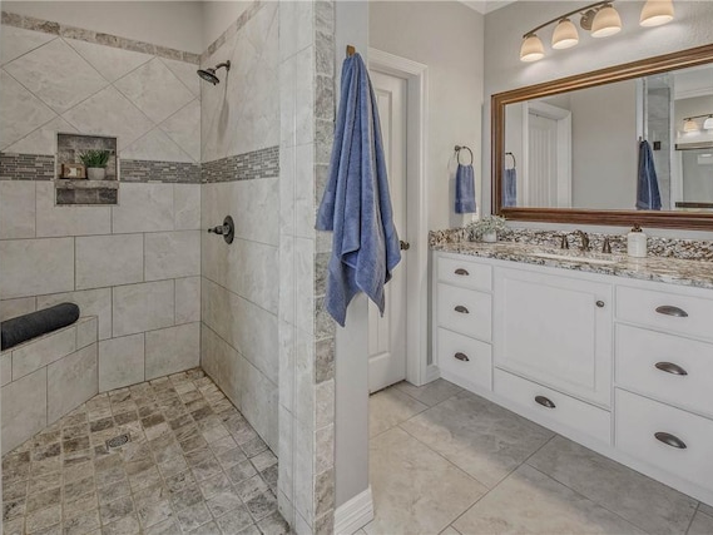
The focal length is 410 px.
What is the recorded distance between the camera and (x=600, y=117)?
2.49m

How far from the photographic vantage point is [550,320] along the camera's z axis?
2158 mm

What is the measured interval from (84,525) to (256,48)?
85.8 inches

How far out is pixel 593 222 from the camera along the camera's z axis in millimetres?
2549

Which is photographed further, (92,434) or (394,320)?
(394,320)

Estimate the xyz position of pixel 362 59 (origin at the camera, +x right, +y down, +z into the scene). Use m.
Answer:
(0.02, -0.71, 1.38)

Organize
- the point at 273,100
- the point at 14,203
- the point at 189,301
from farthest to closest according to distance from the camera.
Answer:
the point at 189,301, the point at 14,203, the point at 273,100

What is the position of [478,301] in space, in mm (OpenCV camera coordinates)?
(746, 208, 2511)

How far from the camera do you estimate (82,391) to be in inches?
93.7

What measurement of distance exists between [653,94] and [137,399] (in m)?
3.49

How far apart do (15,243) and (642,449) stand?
11.0ft

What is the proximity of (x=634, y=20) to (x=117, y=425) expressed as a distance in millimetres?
3656

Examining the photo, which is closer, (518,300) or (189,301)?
(518,300)

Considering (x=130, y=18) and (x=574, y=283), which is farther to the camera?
(x=130, y=18)

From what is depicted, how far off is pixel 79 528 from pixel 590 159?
3.16 m

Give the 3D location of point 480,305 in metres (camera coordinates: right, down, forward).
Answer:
(0.76, 0.23, 2.50)

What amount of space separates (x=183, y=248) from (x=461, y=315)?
1.95 m

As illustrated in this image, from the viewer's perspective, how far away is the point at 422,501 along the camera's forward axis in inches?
66.3

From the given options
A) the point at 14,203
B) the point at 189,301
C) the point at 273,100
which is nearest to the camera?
the point at 273,100

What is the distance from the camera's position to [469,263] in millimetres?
2533

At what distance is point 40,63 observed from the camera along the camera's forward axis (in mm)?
2268

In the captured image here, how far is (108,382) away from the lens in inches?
101

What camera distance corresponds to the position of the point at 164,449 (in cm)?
199
